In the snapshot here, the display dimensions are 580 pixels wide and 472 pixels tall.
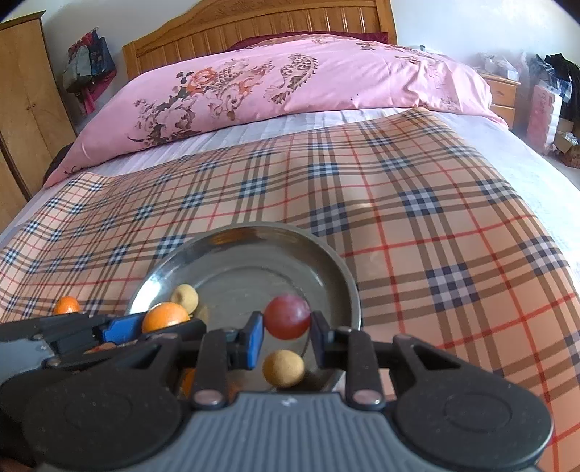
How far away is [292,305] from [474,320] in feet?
0.481

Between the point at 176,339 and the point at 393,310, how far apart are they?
0.559 feet

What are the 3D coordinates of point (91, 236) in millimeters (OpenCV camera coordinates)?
(-370, -34, 408)

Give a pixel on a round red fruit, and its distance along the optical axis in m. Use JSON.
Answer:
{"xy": [288, 317], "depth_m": 0.133}

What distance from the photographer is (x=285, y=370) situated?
6.75 inches

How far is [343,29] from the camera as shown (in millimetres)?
1299

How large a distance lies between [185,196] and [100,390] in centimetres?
39.5

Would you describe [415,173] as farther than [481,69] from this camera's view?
No

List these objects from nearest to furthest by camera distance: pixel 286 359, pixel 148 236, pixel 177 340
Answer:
1. pixel 177 340
2. pixel 286 359
3. pixel 148 236

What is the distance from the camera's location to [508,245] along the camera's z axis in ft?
0.616

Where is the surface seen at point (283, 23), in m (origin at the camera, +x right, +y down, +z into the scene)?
(-0.043, -1.518, 1.294)

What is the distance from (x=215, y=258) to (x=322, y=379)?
0.547 ft

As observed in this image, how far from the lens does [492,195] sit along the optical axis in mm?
230

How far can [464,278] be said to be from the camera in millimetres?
195

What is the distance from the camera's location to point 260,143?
486 millimetres

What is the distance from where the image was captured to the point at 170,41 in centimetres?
134.8

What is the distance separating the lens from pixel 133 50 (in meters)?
1.352

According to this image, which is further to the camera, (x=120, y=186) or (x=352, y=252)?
(x=120, y=186)
